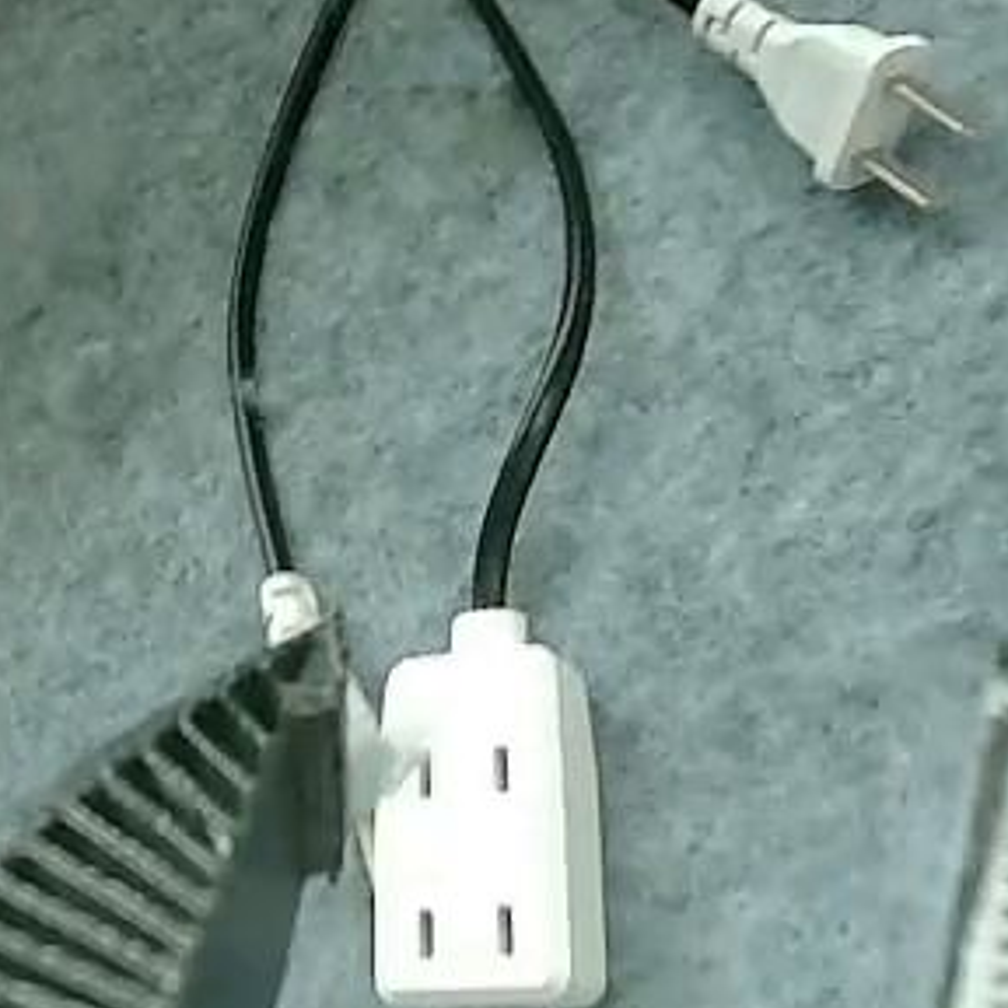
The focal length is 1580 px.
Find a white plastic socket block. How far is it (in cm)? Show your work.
Pixel: (484, 838)
Edges: (376, 810), (596, 810)
Apparent size = 596 - 376 = 220 px
Physical size: about 3.2 cm
Distance from the camera = focal length * physical size / apparent size = 1580 * 3.2 / 220 = 23.0 cm
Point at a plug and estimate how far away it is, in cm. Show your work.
Pixel: (841, 85)
Edges: (811, 158), (844, 25)
Apparent size = sqrt((844 - 811)^2 + (158 - 25)^2) = 137 px
Physical size: about 2.0 cm
Distance from the camera = focal length * physical size / apparent size = 1580 * 2.0 / 137 = 23.1 cm
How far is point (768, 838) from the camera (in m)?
0.225
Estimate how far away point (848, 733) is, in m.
0.224
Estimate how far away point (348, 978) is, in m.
0.247
